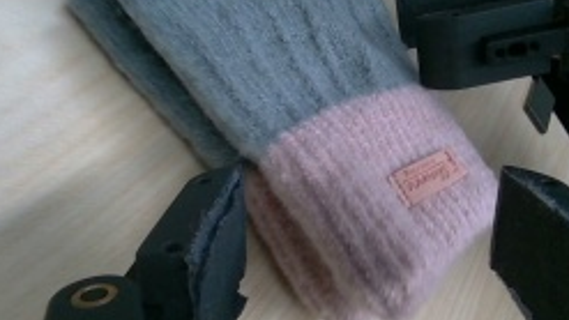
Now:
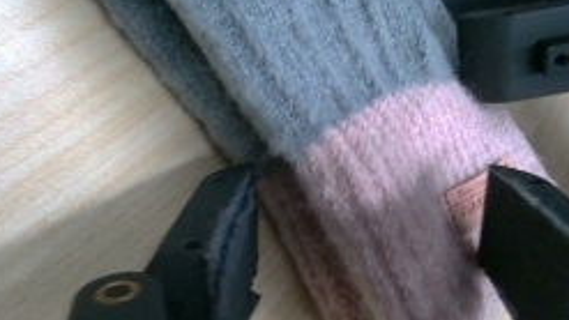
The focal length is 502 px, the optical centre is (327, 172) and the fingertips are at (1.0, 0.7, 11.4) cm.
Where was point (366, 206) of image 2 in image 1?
[314, 185]
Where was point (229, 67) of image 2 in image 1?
[204, 94]
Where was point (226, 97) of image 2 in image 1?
[205, 119]
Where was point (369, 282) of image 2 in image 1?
[324, 243]
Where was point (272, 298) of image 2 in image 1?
[252, 280]
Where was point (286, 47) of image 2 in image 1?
[247, 78]
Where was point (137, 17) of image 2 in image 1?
[135, 63]
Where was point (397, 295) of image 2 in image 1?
[345, 251]
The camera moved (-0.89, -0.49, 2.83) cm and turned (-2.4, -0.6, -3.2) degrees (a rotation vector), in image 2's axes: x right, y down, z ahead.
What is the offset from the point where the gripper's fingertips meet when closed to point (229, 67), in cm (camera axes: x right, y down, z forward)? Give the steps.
Same point in image 1: (204, 94)
Lens distortion: small, but the point shifts too little to triangulate reliably
Depth by eye ≈ 10.1 cm
Right of the camera = (x − centre x) × depth ÷ focal length = (229 − 327) × 10.1 ÷ 502 = -2.0 cm
Down from the camera = (y − centre y) × depth ÷ focal length = (67 − 172) × 10.1 ÷ 502 = -2.1 cm
Offset = (right, down, depth) − fingertips = (-2.0, -2.1, 10.1) − (1.0, 0.7, 11.4) = (-3.0, -2.8, -1.3) cm
Is that point where the fingertips would close? no
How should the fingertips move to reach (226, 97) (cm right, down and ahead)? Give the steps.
Same point in image 1: (205, 119)
Lens distortion: small
With the camera's turn undone = (205, 119) rotated by (2.4, 0.6, 3.2) degrees = (214, 91)
Disparity in x = 214 − 226 = -12 px
Pixels from centre = 214 − 327 = -113 px
Depth = (focal length × move right − pixels from centre × move ahead) ÷ disparity = (502 × (-0.89) − (-113) × 2.83) ÷ (-12) = (-446.78 − (-319.79)) ÷ (-12) = -126.99 ÷ (-12) = 10.6 cm
Right of the camera = (x − centre x) × depth ÷ focal length = (226 − 327) × 10.6 ÷ 502 = -2.1 cm
Down from the camera = (y − centre y) × depth ÷ focal length = (97 − 172) × 10.6 ÷ 502 = -1.6 cm
Offset = (right, down, depth) − fingertips = (-2.1, -1.6, 10.6) − (1.0, 0.7, 11.4) = (-3.1, -2.3, -0.8) cm
Is that point where the fingertips would close? no
